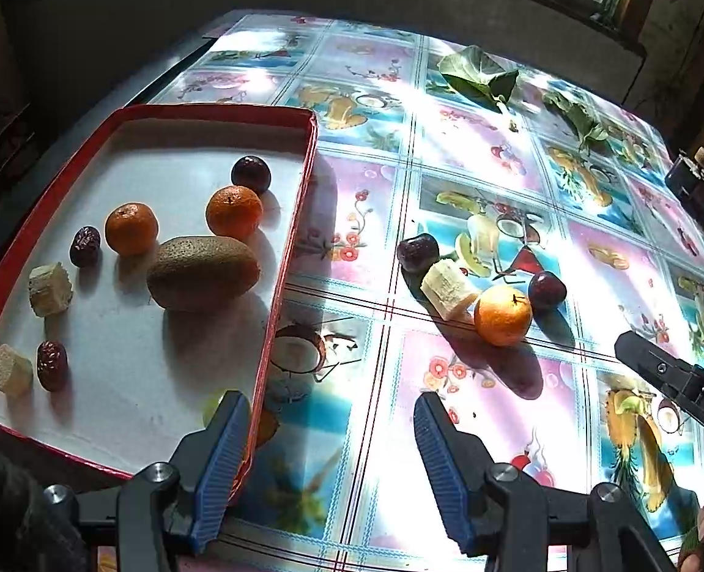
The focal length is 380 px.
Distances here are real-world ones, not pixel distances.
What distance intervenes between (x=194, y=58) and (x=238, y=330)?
430mm

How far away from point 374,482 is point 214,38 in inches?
23.30

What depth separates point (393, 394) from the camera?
0.637 ft

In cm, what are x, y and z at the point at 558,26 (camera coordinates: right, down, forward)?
(72.7, -90.2, 93.0)

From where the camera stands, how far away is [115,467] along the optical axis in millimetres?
147

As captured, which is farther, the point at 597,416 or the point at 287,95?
the point at 287,95

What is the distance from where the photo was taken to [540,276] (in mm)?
230

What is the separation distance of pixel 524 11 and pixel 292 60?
105.1 centimetres

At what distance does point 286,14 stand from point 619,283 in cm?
61.0

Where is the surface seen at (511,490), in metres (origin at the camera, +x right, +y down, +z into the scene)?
(0.036, 0.044, 0.069)

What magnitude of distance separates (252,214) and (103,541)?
0.643ft

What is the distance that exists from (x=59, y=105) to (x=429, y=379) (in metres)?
2.004

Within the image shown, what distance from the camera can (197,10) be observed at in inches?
40.13

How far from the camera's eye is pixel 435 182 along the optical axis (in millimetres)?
299

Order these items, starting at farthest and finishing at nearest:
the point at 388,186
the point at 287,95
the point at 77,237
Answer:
the point at 287,95 > the point at 388,186 > the point at 77,237

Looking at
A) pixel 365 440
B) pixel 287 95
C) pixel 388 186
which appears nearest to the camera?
pixel 365 440

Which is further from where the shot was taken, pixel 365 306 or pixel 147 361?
pixel 365 306

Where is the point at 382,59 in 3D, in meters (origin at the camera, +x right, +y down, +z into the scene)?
(0.045, -0.307, 0.444)

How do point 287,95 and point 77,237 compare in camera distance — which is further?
point 287,95

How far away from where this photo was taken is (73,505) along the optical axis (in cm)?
5.7

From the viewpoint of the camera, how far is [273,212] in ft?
0.838

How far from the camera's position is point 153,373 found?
17.9 cm

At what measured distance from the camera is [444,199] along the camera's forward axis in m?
0.288
